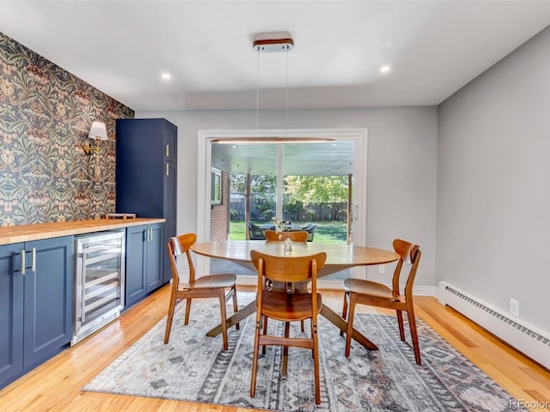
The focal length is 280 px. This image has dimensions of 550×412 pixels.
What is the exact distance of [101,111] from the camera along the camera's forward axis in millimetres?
3356

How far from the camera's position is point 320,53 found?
2.46 meters

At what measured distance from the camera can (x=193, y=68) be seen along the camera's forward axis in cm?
271

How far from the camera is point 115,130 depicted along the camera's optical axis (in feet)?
12.0

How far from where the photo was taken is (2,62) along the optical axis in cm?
215

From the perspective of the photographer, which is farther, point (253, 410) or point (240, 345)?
point (240, 345)

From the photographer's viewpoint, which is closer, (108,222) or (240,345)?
(240,345)

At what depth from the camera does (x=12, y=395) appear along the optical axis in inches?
64.0

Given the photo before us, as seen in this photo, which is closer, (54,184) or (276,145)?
(54,184)

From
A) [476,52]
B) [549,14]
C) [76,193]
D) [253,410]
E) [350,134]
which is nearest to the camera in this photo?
[253,410]

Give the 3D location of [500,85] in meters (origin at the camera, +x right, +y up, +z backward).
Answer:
(2.01, 1.08, -2.64)

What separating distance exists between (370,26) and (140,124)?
2861 mm

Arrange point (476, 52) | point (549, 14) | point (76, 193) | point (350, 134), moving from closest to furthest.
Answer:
point (549, 14)
point (476, 52)
point (76, 193)
point (350, 134)

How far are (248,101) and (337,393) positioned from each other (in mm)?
3178

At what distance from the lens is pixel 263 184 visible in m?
4.07

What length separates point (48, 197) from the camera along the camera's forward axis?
8.58ft

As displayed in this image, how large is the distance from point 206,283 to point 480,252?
8.70ft

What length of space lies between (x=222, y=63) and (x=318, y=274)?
81.4 inches

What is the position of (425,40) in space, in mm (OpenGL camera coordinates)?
(1173, 1299, -2275)

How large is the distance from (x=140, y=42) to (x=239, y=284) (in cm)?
305

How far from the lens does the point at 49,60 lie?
256 cm

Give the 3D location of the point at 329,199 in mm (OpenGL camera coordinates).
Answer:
(765, 89, -4043)

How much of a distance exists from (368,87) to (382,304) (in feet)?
7.58
